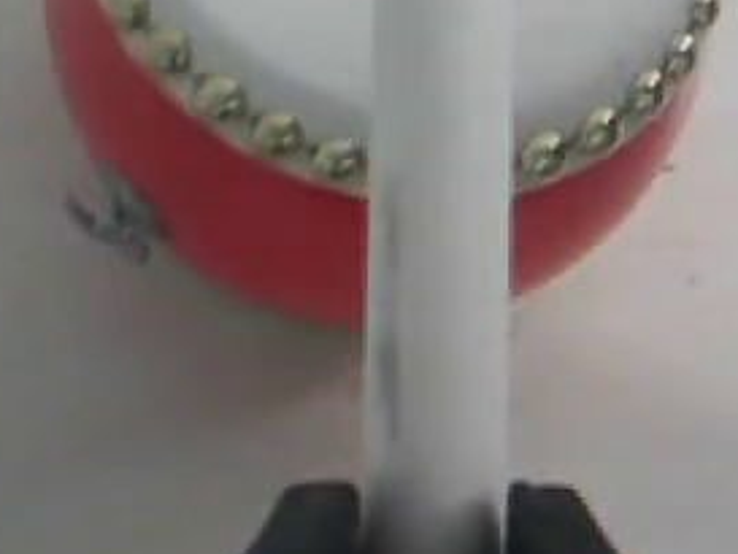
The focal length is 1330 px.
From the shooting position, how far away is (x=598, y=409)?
32.2 centimetres

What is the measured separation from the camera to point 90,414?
1.002ft

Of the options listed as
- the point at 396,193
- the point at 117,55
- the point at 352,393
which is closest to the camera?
the point at 396,193

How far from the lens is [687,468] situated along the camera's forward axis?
1.049 ft

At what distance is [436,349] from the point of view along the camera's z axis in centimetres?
11.0

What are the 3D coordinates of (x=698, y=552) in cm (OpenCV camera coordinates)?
(7.8, 6.5, 31.3)

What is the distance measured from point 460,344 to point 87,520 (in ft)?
0.674

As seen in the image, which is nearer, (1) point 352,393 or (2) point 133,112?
(2) point 133,112

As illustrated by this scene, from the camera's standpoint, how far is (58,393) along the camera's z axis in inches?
12.04

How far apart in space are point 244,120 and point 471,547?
5.10 inches

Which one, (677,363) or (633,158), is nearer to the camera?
(633,158)

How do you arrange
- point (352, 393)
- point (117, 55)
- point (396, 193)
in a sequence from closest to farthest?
point (396, 193) < point (117, 55) < point (352, 393)

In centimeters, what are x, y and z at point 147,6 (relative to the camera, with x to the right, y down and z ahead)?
(-3.8, -4.6, 22.7)

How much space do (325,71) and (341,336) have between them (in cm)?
10.7

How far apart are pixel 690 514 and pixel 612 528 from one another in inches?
0.78

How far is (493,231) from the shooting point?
0.114 metres

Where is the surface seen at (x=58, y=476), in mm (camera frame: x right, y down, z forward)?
(-68, 44, 300)

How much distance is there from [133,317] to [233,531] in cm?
5.5

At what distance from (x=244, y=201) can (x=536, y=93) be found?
5.6 centimetres

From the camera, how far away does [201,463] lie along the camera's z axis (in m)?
0.305

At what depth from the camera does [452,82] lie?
0.374 feet

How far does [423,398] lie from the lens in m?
0.110
